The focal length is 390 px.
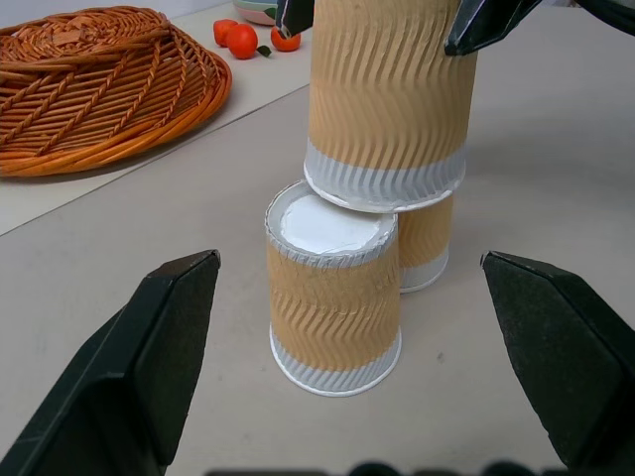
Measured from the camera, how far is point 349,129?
13.8cm

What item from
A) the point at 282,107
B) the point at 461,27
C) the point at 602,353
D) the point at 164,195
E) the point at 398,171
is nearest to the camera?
the point at 602,353

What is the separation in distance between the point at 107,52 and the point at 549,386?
1.229ft

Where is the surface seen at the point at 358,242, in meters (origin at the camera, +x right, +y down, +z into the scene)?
(0.015, 0.002, 0.144)

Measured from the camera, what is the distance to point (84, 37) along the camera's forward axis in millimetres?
355

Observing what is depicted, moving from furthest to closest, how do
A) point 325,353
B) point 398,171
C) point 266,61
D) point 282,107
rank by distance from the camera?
point 266,61, point 282,107, point 325,353, point 398,171

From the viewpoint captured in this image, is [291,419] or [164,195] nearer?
[291,419]

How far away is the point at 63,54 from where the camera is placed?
32.8 cm

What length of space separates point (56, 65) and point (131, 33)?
9.5 centimetres

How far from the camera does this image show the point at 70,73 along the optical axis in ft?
1.017

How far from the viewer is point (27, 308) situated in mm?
227

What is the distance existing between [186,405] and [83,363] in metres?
0.023

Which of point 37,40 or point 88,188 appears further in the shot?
point 37,40

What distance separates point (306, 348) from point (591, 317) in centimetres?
12.0

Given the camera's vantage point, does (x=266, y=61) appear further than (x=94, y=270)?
Yes

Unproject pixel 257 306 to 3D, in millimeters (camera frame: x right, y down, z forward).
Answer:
(-33, 40, 221)

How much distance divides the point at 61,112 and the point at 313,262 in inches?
11.16

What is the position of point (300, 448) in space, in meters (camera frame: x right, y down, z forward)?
(-0.007, 0.090, 0.164)

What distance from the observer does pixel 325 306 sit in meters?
0.152

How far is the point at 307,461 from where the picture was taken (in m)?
0.160

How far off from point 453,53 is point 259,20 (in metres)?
0.578

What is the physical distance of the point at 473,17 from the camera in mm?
104

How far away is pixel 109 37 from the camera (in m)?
0.358
